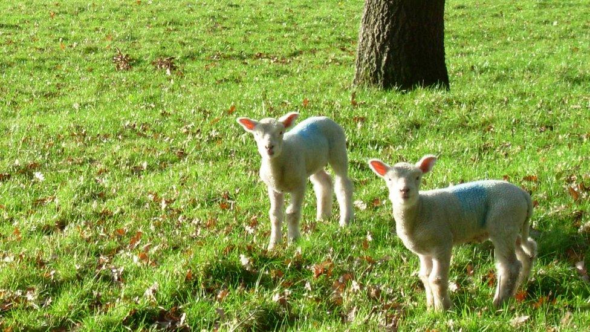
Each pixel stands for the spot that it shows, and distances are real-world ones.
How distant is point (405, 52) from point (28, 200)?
6.29 metres

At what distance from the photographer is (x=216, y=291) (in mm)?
5086

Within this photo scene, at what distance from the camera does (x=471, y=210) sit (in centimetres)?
466

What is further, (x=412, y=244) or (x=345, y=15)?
(x=345, y=15)

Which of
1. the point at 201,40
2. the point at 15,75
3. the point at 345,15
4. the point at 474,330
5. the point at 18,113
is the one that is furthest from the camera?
the point at 345,15

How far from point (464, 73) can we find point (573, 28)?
7.72m

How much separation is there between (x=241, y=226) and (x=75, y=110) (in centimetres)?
608

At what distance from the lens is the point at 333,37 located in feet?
57.7

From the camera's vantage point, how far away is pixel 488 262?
5.37 meters

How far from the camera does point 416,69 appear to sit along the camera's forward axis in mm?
11023

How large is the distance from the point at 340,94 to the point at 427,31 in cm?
172

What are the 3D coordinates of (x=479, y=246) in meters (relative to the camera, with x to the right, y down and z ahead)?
(1.55, 0.67, 5.64)

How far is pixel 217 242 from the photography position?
18.8ft

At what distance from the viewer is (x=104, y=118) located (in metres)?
10.5

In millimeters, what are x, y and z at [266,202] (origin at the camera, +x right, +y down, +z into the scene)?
(-295, 379, 6910)

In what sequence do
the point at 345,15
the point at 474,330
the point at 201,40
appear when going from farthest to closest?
the point at 345,15
the point at 201,40
the point at 474,330

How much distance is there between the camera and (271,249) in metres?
5.65

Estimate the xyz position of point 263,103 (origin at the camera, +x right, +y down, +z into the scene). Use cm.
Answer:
(-49, -99, 1062)

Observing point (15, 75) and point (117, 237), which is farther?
point (15, 75)

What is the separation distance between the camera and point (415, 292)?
197 inches

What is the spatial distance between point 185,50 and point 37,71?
331cm

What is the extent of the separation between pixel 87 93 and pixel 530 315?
32.4ft

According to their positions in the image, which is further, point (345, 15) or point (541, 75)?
point (345, 15)
